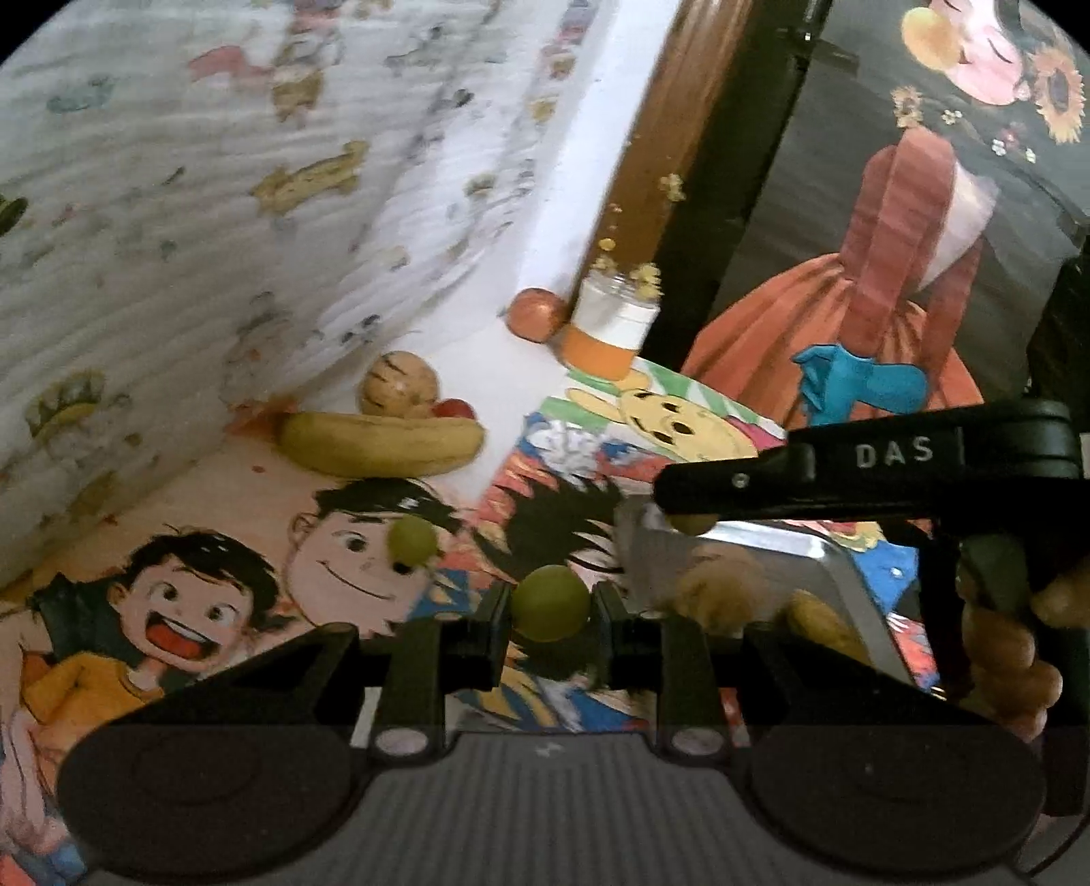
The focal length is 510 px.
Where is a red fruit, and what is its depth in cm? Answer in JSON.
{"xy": [448, 407], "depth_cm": 33.0}
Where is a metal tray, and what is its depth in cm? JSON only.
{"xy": [796, 558], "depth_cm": 34.5}
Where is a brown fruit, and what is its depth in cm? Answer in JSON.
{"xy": [399, 386], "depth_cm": 30.3}
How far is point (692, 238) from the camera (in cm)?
70.2
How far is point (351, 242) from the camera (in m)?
0.234
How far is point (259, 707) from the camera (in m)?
0.061
